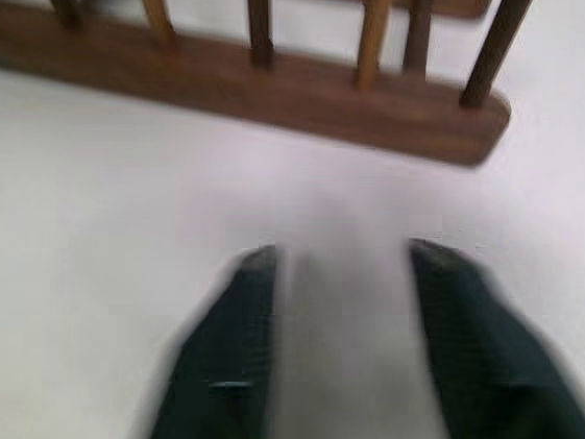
[INFO] pixel (x=407, y=38)/pixel (x=496, y=103) closer to camera: pixel (x=496, y=103)
[INFO] range to pixel (x=430, y=292) (cm): 8.4
[INFO] depth of pixel (x=427, y=285) (cm): 8.5
[INFO] camera-to-pixel (x=366, y=404) distance (cm): 7.8
[INFO] larger camera distance pixel (x=416, y=18) or pixel (x=245, y=275): pixel (x=416, y=18)
[INFO] pixel (x=496, y=103) distance from pixel (x=416, y=18) (cm): 7.1
[INFO] d(pixel (x=407, y=38), pixel (x=430, y=292)) (cm): 12.7
[INFO] d(pixel (x=245, y=275), pixel (x=366, y=404)) (cm): 3.4
